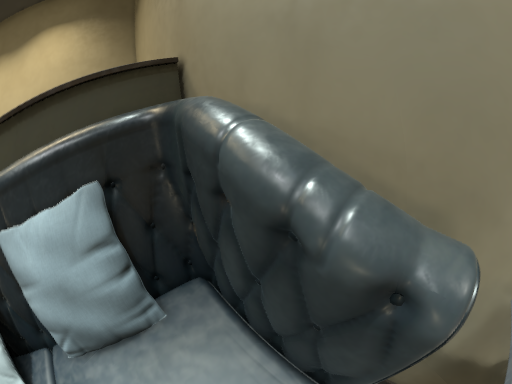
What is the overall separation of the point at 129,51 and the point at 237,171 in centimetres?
215.2

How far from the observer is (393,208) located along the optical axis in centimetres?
17.4

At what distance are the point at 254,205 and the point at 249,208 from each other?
1.3 cm

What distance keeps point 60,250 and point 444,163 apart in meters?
0.773

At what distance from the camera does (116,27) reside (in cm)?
106.2

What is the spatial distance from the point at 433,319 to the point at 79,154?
742 millimetres

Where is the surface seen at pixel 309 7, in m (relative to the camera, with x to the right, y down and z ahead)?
(0.098, -0.339, 0.229)

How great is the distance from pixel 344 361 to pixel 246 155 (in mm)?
337

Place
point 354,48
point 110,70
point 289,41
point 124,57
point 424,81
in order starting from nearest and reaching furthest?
point 424,81 → point 354,48 → point 289,41 → point 110,70 → point 124,57

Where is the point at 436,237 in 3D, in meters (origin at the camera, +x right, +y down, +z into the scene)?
(0.188, 0.047, 0.134)

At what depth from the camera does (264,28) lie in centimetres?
32.1

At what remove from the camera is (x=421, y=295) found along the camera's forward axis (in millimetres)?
109

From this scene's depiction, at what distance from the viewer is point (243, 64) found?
1.369 ft

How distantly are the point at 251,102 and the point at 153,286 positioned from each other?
63.0 centimetres

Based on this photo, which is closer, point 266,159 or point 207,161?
point 266,159

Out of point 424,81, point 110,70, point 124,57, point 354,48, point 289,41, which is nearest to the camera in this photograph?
point 424,81

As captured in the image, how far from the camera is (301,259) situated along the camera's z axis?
0.211 metres

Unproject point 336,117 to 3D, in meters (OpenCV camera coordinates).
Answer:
(0.143, -0.132, 0.304)

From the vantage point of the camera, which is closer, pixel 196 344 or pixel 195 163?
pixel 195 163

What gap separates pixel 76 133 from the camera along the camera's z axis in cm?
36.9

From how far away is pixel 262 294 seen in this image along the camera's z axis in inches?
12.95

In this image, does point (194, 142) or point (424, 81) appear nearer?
point (424, 81)

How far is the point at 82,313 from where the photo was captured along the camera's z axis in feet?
0.911
